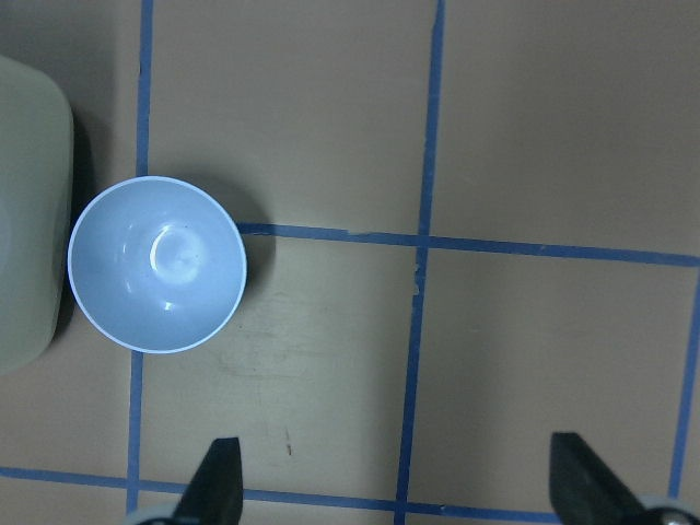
According to the camera on the gripper, do we move up or down to point at the bowl at x=156, y=252?
Answer:
Up.
Forward gap along the gripper's axis between gripper tips and the bowl at x=156, y=252 in inches?
Answer:
11.1 inches.
If the gripper were to line up with the bowl at x=156, y=252, would it shift left or right?
Answer:
Left.
